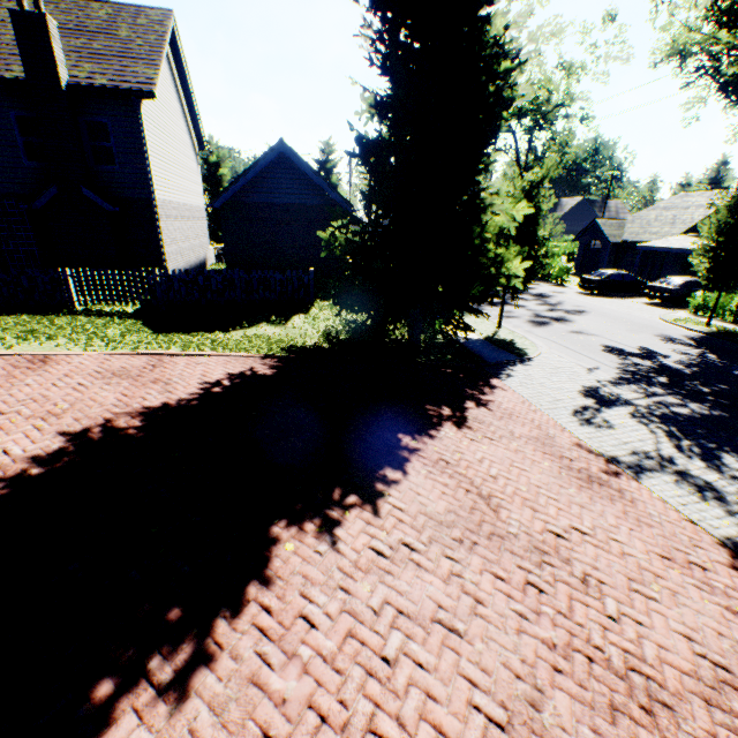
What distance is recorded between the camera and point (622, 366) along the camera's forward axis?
41.3 ft

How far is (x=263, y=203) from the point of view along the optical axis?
15.3m

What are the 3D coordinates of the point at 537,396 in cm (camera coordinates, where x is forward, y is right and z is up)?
(1017, 466, -75)

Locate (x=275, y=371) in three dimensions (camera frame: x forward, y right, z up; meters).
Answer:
(9.41, -2.40, -0.07)

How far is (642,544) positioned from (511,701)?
3428mm

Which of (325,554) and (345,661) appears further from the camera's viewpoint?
(325,554)

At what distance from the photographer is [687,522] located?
5.91 metres

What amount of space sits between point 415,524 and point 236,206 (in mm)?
14649

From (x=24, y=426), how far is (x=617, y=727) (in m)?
8.51

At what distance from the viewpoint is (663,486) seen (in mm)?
6719

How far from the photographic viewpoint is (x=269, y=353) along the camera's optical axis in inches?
424

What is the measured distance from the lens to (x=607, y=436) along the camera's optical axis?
826cm

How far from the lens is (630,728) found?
3135mm

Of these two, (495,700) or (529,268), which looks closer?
(495,700)

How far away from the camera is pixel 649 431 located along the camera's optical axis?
841 centimetres

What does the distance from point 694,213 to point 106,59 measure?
41.9 meters

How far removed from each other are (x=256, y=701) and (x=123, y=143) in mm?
17301

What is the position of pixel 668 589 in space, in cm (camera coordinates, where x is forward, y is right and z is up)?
(459, 372, -274)

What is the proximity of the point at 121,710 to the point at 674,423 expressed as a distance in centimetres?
1102

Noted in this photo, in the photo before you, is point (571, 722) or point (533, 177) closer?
point (571, 722)

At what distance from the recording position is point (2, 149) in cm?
1293

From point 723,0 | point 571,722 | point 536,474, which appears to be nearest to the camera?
point 571,722

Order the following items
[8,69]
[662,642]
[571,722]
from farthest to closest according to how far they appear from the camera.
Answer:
[8,69] > [662,642] > [571,722]
